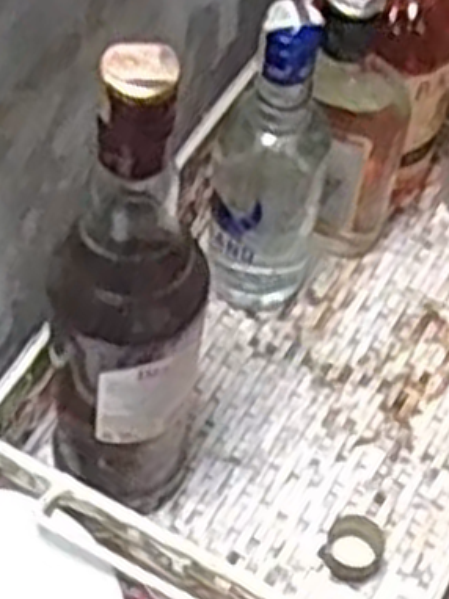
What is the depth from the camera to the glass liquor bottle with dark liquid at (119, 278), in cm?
56.3
